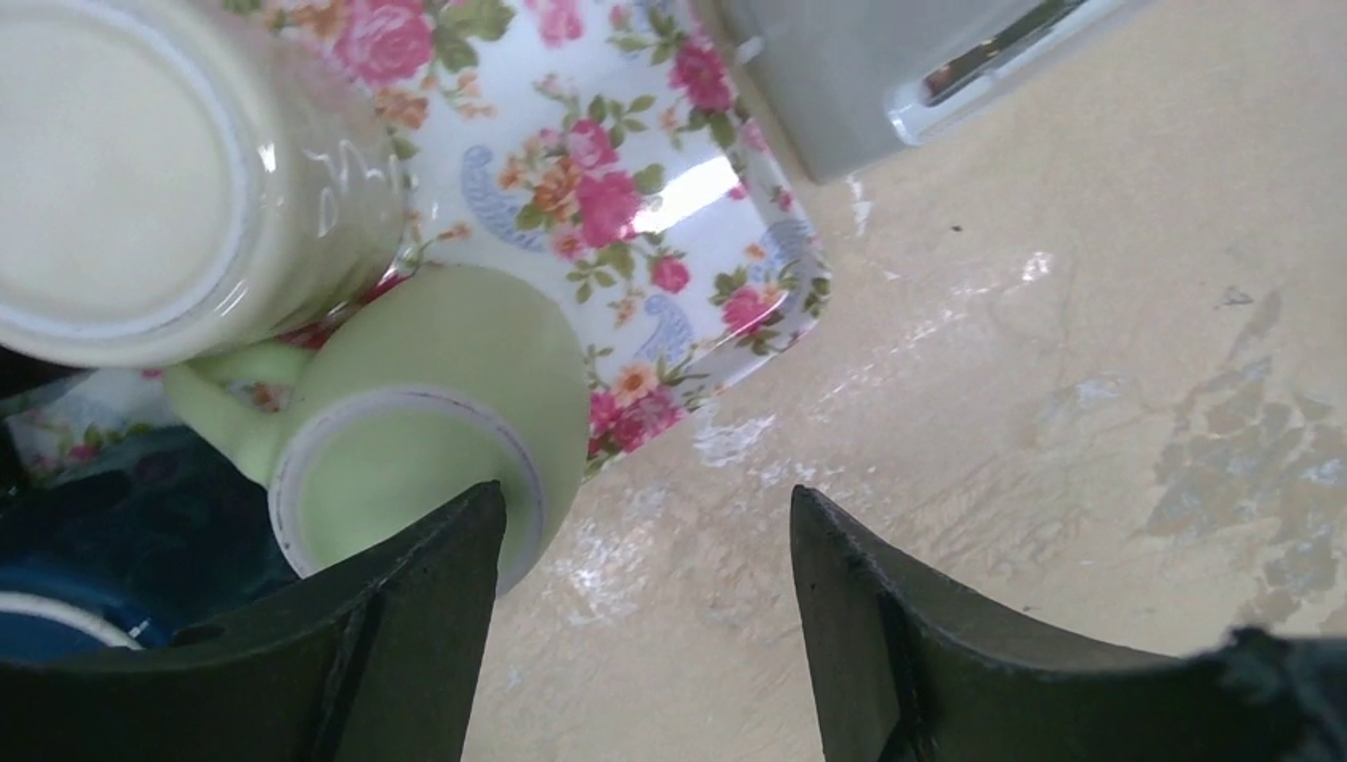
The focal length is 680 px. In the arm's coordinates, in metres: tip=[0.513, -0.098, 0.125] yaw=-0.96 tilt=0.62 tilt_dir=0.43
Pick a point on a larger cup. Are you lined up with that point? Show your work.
Larger cup: at (143, 177)
Going straight down, the gripper lands at: (623, 386)
Gap right in the image ≈ -0.100 m
Gap up in the image ≈ 0.066 m
Image right, in the arm's axes = (cos(yaw), sin(yaw)) = (cos(-0.96), sin(-0.96)) = (0.574, -0.819)
Image up, in the arm's axes = (-sin(yaw), cos(yaw)) = (0.819, 0.574)
Move = gap right * image right + gap up * image up = -0.100 * (0.574, -0.819) + 0.066 * (0.819, 0.574) = (-0.003, 0.120) m
Target = tip + move = (0.513, -0.098) + (-0.003, 0.120) = (0.510, 0.022) m
Length of the move = sqrt((-0.003)^2 + 0.120^2) = 0.120 m
Lined up (within 0.02 m)? 0.120 >= 0.02, so no
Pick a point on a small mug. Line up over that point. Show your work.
Small mug: at (421, 421)
Going straight down, the gripper lands at: (623, 386)
Gap right in the image ≈ -0.048 m
Gap up in the image ≈ 0.015 m (measured parallel to the ground, though from here the point appears below the landing spot)
Image right, in the arm's axes = (cos(yaw), sin(yaw)) = (cos(-0.96), sin(-0.96)) = (0.574, -0.819)
Image up, in the arm's axes = (-sin(yaw), cos(yaw)) = (0.819, 0.574)
Move = gap right * image right + gap up * image up = -0.048 * (0.574, -0.819) + 0.015 * (0.819, 0.574) = (-0.015, 0.048) m
Target = tip + move = (0.513, -0.098) + (-0.015, 0.048) = (0.498, -0.050) m
Length of the move = sqrt((-0.015)^2 + 0.048^2) = 0.050 m
Lined up before moving (within 0.02 m)? 0.050 >= 0.02, so no
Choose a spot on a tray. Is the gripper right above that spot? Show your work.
Tray: at (637, 205)
Going straight down, the gripper lands at: (623, 386)
Gap right in the image ≈ 0.006 m
Gap up in the image ≈ 0.064 m
Image right, in the arm's axes = (cos(yaw), sin(yaw)) = (cos(-0.96), sin(-0.96)) = (0.574, -0.819)
Image up, in the arm's axes = (-sin(yaw), cos(yaw)) = (0.819, 0.574)
Move = gap right * image right + gap up * image up = 0.006 * (0.574, -0.819) + 0.064 * (0.819, 0.574) = (0.056, 0.032) m
Target = tip + move = (0.513, -0.098) + (0.056, 0.032) = (0.569, -0.066) m
Length of the move = sqrt(0.056^2 + 0.032^2) = 0.064 m
Lined up (within 0.02 m)? 0.064 >= 0.02, so no
